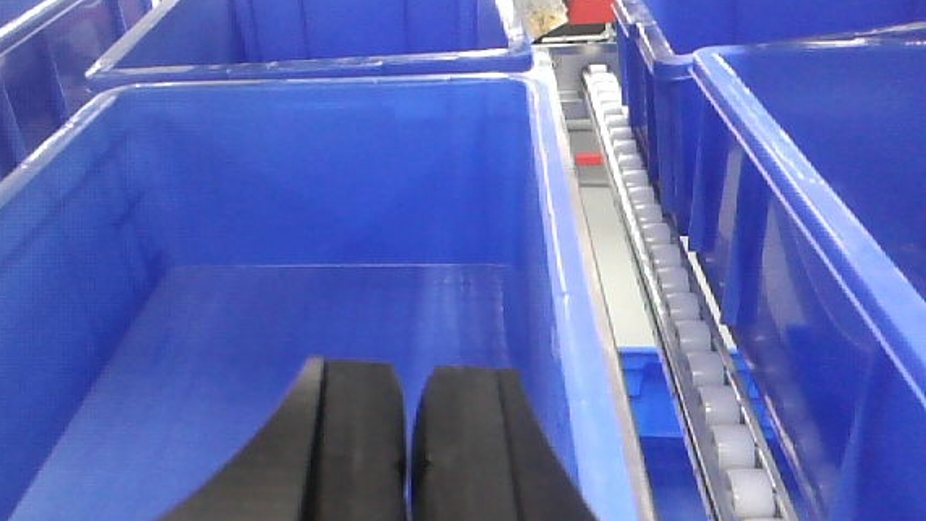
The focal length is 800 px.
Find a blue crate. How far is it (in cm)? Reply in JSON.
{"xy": [424, 7], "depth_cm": 105.5}
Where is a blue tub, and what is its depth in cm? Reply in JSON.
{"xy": [101, 334], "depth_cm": 56.5}
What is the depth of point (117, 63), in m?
0.673
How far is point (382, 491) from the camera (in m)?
0.095
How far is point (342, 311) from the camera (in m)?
0.614
